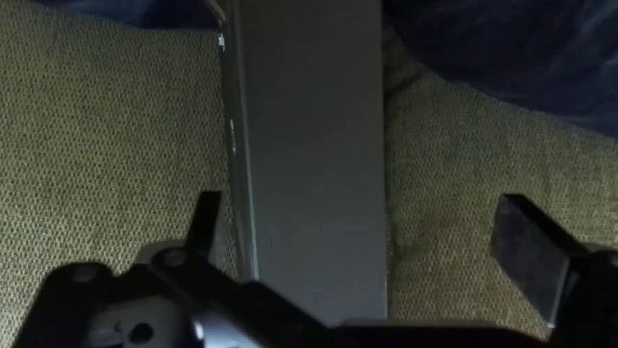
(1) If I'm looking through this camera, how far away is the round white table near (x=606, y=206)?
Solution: no round white table visible
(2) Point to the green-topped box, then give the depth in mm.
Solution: no green-topped box in this image
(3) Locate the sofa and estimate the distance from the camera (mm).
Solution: (x=60, y=168), 301mm
